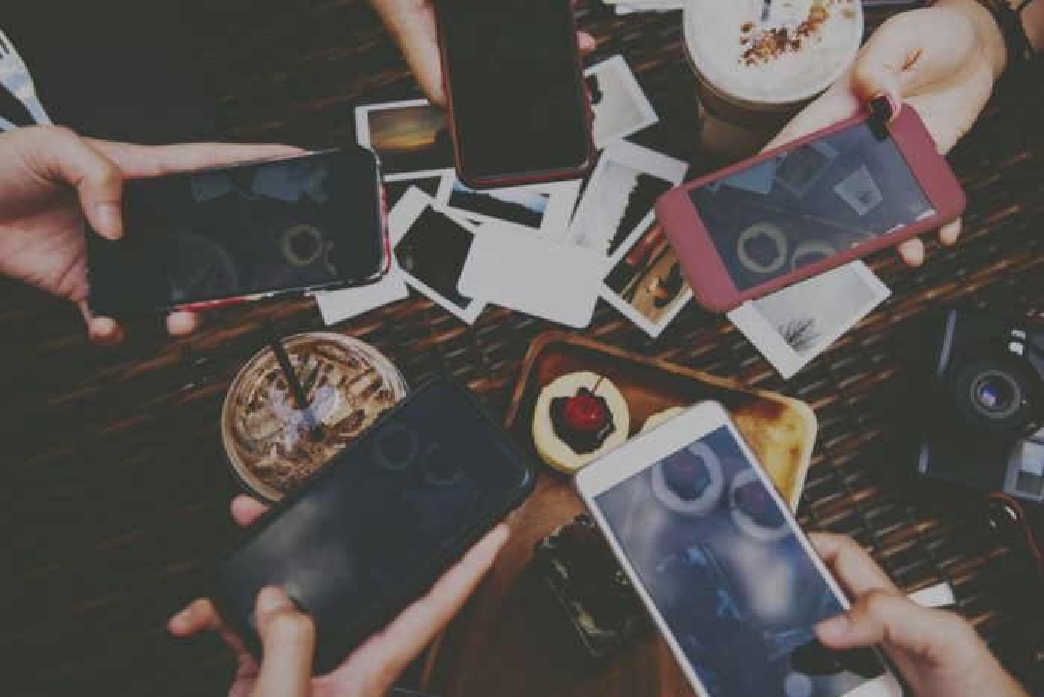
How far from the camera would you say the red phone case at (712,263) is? 365 mm
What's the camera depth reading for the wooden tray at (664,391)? 391 mm
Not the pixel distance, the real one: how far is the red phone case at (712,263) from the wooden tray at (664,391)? 75 mm
